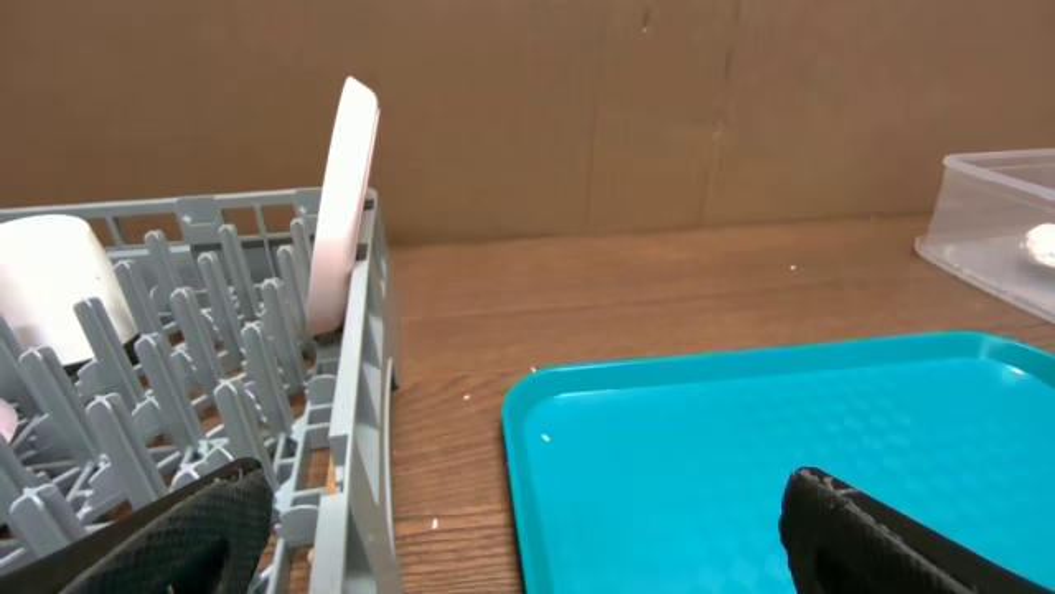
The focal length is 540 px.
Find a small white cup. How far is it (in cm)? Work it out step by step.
Pixel: (56, 269)
Edge pixels: (27, 217), (84, 360)
Apparent size = √((84 - 27)² + (360 - 217)²) = 154 px
Actual size ≈ 10.1 cm
Distance = focal length · actual size / apparent size = 540 · 10.1 / 154 = 35.4 cm
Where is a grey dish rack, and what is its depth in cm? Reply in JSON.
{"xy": [119, 438], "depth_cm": 23.8}
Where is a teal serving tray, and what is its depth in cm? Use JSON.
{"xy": [656, 444], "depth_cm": 33.7}
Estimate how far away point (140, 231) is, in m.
0.466
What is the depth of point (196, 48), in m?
0.489
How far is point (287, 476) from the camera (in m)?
0.304
